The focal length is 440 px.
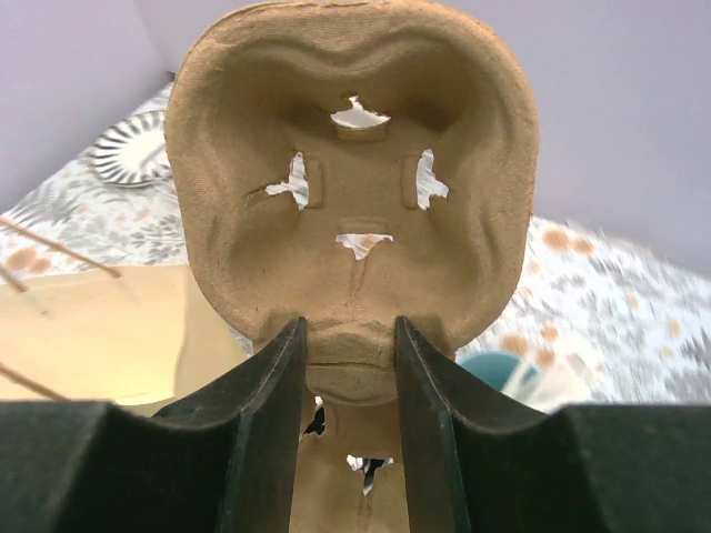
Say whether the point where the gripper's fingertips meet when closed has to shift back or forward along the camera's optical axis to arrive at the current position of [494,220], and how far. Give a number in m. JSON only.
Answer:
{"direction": "back", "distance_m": 0.026}

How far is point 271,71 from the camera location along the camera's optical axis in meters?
0.123

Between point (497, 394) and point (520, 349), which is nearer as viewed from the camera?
point (497, 394)

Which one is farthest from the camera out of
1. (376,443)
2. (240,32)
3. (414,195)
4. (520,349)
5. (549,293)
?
(549,293)

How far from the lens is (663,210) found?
1.964 feet

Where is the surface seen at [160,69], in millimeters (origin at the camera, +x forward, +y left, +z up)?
(967, 437, 452)

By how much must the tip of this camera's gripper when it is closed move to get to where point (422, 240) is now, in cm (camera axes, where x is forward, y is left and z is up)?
(1.7, -2.7, 3.1)

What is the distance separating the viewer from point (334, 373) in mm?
150

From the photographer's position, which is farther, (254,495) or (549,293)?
(549,293)

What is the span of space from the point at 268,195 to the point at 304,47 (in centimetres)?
5.3

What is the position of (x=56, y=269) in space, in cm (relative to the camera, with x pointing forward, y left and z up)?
(68.9, 47.8, 0.3)

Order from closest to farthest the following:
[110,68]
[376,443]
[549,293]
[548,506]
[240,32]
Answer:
[548,506] < [240,32] < [376,443] < [549,293] < [110,68]

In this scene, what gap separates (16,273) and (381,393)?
772 mm

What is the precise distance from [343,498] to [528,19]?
0.554 meters

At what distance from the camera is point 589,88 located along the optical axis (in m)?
0.534

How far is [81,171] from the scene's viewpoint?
0.811 meters

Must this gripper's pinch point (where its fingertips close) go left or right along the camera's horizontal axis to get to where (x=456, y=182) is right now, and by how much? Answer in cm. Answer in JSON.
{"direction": "right", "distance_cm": 3.2}

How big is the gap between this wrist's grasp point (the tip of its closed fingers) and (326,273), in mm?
25

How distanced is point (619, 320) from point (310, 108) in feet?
1.957

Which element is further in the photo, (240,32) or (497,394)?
(240,32)

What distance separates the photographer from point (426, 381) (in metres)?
0.090

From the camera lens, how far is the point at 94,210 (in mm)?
754

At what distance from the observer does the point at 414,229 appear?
0.549 feet

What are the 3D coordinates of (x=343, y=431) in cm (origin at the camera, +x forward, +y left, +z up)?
(20.5, 0.6, -7.5)

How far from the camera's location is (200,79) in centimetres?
11.9

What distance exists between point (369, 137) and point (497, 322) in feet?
1.635

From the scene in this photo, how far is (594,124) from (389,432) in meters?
0.537
